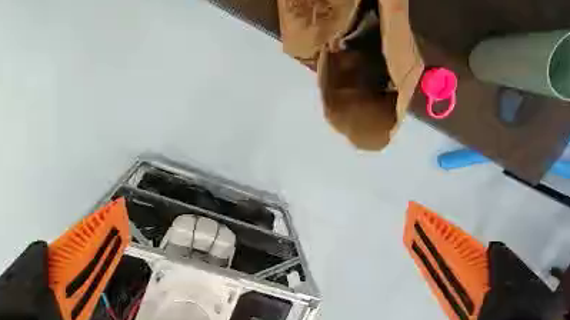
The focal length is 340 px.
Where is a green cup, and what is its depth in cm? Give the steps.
Pixel: (566, 63)
Opposite edges: (538, 33), (544, 94)
Size in the image = sqrt((544 - 538)**2 + (94 - 33)**2) = 61 px
Actual size ~ 8.2 cm
Depth = focal length * actual size / size in the image = 340 * 8.2 / 61 = 45.7 cm
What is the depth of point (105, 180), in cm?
124.1
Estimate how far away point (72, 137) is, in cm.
119.1
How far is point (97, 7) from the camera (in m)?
1.10
